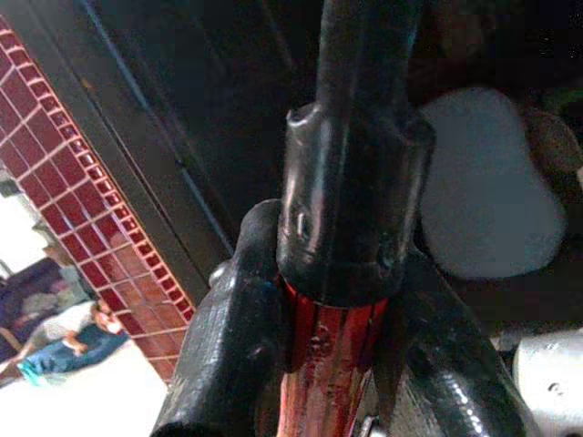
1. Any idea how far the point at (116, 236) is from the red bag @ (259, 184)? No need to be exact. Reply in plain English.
The camera can't see the red bag from here.
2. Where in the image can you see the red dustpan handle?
(329, 360)
